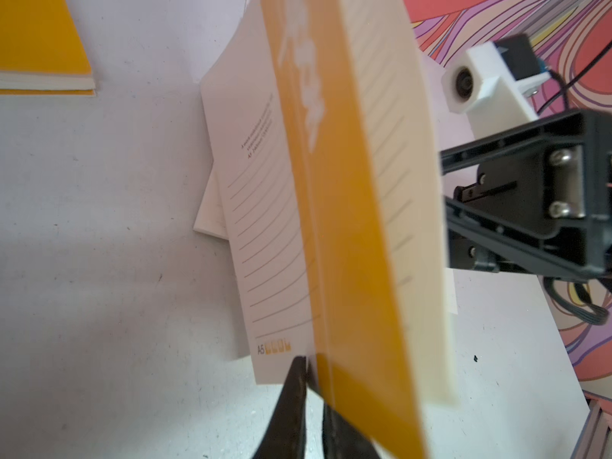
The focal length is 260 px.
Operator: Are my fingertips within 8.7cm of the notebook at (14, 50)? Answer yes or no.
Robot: No.
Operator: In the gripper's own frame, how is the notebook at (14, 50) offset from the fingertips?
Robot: 15.0cm left, then 10.4cm up, then 8.9cm forward.
